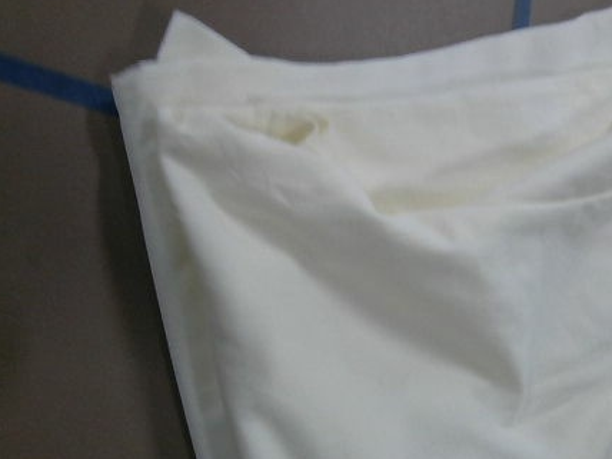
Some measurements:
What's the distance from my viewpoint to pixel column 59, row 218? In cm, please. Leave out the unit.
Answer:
28
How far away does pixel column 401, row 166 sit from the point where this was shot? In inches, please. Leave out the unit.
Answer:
12
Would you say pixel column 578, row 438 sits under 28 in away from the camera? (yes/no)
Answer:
Yes
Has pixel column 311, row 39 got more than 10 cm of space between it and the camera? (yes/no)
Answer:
Yes
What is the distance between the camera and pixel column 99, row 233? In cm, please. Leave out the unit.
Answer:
29
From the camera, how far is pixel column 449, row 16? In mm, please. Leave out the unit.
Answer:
370
